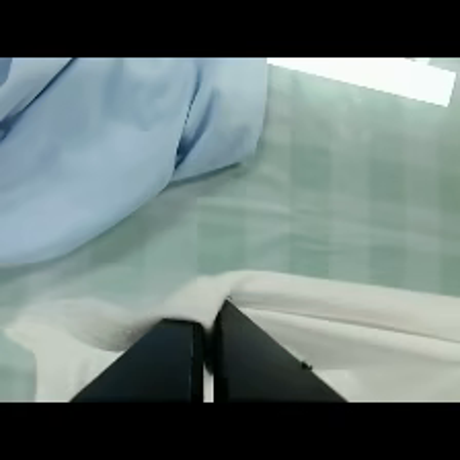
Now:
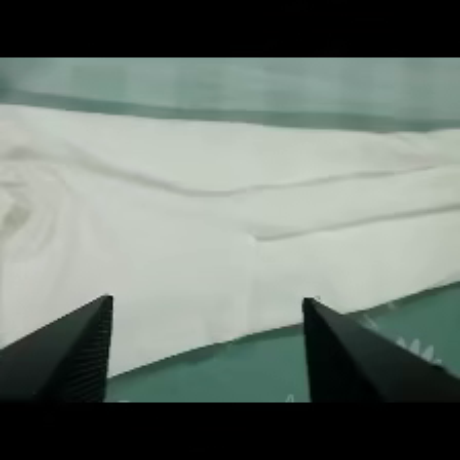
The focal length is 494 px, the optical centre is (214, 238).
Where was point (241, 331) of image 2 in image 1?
out of view
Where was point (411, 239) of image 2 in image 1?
out of view
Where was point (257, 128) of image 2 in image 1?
[386, 290]
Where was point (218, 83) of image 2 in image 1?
[351, 247]
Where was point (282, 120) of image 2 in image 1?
[409, 283]
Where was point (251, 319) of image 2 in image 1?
out of view
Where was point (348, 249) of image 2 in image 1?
out of view
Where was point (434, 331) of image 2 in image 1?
out of view
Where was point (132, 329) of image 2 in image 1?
out of view
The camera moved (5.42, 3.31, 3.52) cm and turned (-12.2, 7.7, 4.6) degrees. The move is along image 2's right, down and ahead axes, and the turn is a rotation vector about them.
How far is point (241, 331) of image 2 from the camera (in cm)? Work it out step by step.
In image 1: out of view, so can't triangulate
Estimated depth ≈ 40.1 cm
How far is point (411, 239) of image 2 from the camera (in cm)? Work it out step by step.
In image 1: out of view, so can't triangulate
Estimated depth ≈ 48.1 cm
